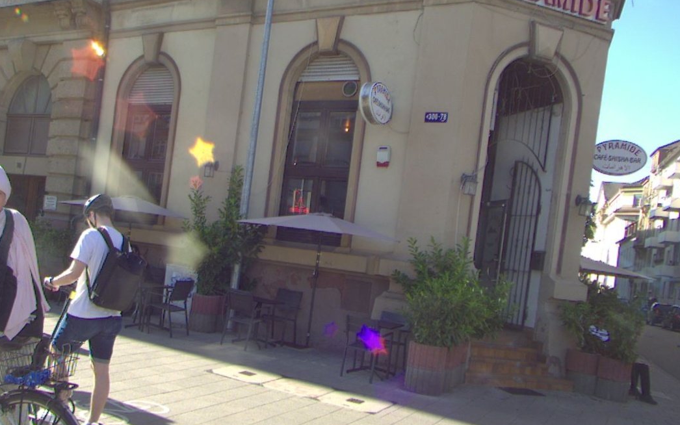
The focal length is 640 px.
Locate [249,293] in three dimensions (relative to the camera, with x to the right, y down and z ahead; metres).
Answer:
(-1.38, 1.18, 9.58)

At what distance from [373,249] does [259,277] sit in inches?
88.3

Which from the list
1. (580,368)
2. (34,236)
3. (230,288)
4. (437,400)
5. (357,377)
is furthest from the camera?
(580,368)

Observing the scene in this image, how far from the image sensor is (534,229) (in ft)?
37.0

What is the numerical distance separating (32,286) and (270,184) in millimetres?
8417

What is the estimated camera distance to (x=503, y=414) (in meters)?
7.89

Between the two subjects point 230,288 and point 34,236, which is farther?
point 230,288

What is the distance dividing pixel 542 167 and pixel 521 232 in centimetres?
112

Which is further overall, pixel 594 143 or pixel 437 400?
pixel 594 143

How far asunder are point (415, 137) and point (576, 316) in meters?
3.72

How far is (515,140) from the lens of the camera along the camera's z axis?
12.2m

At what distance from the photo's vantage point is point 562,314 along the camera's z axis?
10882 mm

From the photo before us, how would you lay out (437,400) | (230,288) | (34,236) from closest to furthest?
1. (34,236)
2. (437,400)
3. (230,288)

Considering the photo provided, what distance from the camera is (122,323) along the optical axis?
4712 millimetres

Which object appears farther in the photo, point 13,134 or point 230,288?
point 13,134

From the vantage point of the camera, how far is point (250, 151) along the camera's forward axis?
11.2 m

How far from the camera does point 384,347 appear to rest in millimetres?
9980

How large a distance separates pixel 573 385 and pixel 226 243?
5.94m

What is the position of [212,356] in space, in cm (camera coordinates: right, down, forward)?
(-179, 194, 875)

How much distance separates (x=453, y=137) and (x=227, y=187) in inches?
166

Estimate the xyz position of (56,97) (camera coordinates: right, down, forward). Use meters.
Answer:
(-6.39, -2.51, 14.03)

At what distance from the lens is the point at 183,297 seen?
993cm

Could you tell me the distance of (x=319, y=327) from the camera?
10.8 meters
